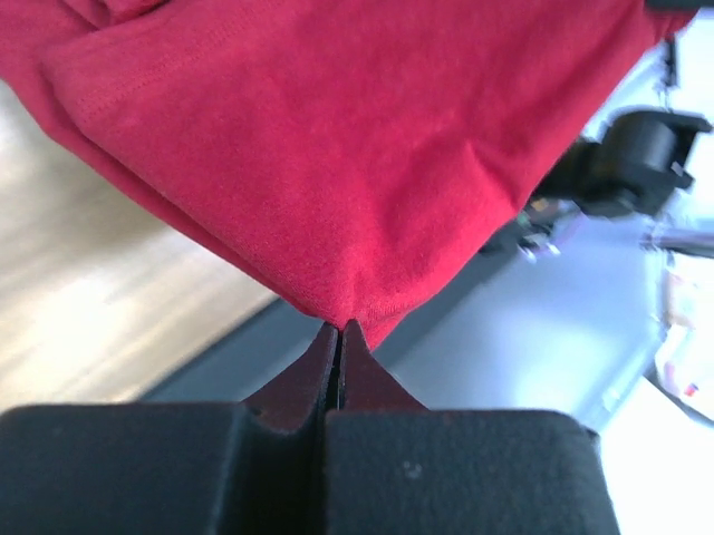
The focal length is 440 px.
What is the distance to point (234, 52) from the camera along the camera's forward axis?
0.213 metres

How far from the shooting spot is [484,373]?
19.78 inches

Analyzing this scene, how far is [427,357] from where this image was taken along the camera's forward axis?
0.434 m

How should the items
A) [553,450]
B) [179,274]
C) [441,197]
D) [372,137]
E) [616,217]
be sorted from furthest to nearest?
[616,217], [179,274], [372,137], [441,197], [553,450]

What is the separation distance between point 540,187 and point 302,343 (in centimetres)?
28.8

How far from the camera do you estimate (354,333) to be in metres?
0.126

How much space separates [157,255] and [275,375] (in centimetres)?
12.6

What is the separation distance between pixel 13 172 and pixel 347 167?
0.165 metres

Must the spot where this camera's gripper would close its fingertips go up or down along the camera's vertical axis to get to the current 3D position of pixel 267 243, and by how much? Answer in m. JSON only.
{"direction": "up", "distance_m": 0.031}

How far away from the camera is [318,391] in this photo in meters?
0.085

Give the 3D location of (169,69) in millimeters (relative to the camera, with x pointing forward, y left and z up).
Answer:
(202, 89, 95)

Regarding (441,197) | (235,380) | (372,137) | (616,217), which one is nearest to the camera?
(441,197)

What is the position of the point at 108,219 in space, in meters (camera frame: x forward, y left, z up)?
(0.243, 0.141, 0.030)

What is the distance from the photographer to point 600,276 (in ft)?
2.075

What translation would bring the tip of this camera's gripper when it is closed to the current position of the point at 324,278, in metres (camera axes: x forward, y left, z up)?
(0.011, 0.007, 0.017)

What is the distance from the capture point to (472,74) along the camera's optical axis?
0.217 meters

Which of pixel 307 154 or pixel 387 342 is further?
pixel 387 342

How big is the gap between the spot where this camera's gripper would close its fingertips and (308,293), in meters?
0.018

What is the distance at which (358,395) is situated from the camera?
0.271ft

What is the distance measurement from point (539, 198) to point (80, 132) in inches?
16.06

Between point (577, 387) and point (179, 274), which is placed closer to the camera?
point (179, 274)

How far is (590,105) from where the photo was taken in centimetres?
20.1

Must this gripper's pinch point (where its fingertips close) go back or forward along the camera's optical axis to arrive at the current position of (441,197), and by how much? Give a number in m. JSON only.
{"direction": "forward", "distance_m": 0.043}

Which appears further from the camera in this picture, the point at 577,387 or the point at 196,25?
the point at 577,387

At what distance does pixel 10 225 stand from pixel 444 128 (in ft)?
0.731

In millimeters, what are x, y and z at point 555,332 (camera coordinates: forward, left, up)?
(583, -262, -80)

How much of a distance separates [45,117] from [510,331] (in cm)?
47.5
